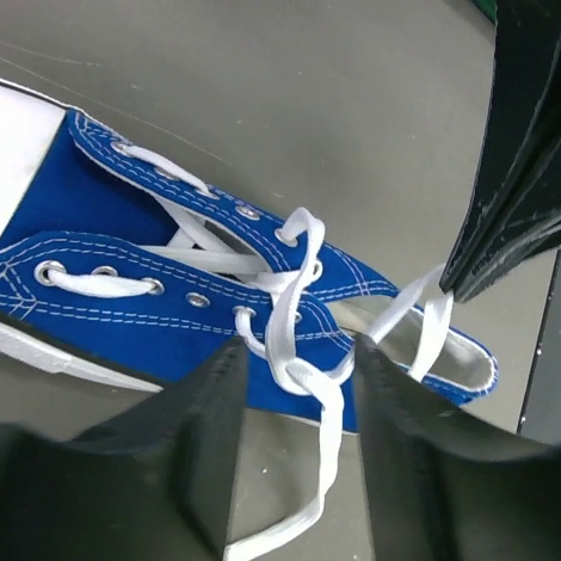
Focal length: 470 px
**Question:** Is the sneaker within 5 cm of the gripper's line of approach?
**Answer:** no

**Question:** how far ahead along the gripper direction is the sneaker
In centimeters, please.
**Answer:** 2.8 cm

